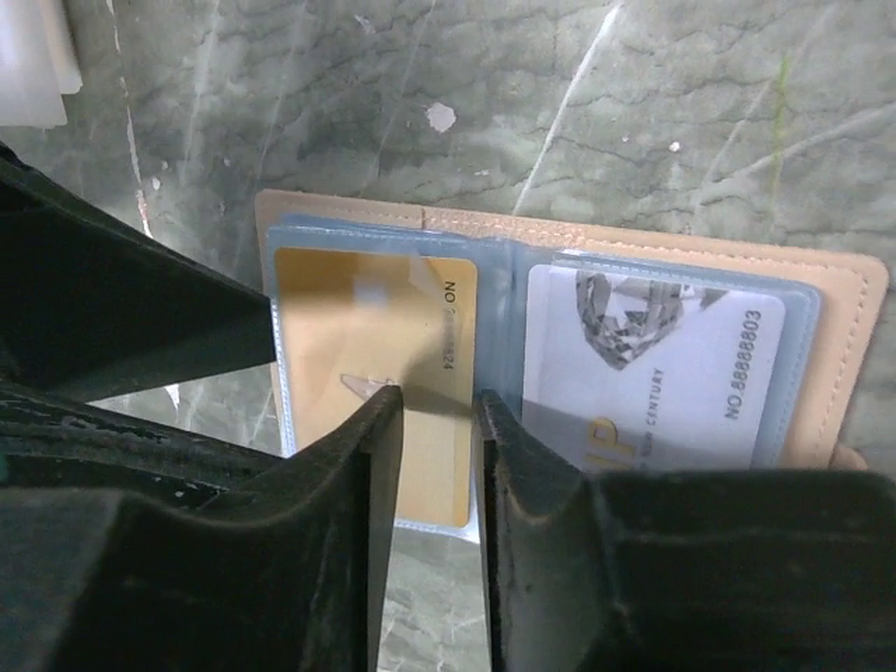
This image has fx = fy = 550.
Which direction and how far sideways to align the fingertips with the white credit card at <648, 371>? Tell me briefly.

4.7 cm right to line up with the white credit card at <648, 371>.

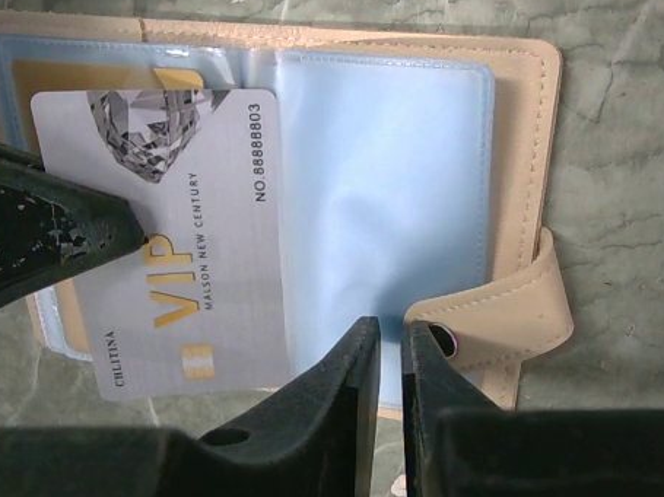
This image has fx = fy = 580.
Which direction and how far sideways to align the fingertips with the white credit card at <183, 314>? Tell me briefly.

6.0 cm left to line up with the white credit card at <183, 314>.

